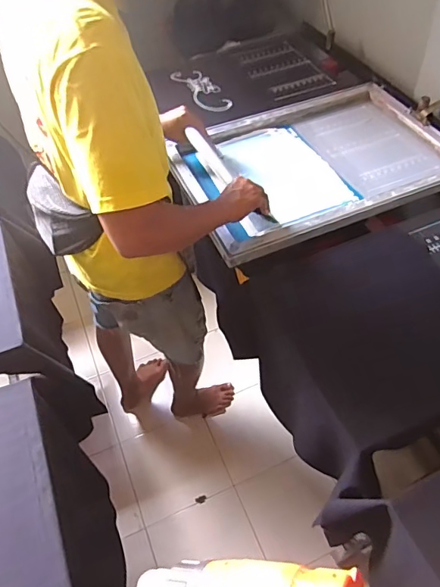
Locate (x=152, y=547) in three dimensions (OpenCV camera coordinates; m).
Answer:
(-0.217, 0.833, 1.478)

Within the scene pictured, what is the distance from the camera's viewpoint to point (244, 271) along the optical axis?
1.031 metres

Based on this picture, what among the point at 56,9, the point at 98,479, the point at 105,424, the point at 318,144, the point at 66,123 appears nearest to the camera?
the point at 66,123

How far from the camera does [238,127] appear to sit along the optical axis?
131.0 cm

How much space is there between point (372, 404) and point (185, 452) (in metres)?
1.115

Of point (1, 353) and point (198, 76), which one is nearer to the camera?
point (1, 353)

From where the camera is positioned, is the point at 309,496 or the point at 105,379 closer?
the point at 309,496

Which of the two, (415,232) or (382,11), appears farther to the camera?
(382,11)

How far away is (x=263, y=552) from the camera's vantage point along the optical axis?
56.78 inches

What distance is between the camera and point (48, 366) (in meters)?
0.936

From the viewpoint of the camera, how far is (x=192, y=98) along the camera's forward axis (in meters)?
1.486

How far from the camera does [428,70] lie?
1.314 m

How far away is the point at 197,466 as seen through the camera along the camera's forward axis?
1.657 meters

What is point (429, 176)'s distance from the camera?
1.127m

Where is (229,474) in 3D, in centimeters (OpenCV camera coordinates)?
(3.5, 64.6, 160.0)

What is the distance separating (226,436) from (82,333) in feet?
2.652

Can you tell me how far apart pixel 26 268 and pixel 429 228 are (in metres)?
0.942

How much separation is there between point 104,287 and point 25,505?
0.496 m

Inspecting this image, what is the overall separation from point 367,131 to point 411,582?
1101 mm

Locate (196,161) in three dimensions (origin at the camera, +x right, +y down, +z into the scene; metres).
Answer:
(-0.058, -0.344, 1.234)

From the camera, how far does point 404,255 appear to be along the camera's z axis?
0.972 meters

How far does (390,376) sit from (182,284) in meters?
0.533

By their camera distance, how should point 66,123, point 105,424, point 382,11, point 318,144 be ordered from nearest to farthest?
point 66,123 → point 318,144 → point 382,11 → point 105,424
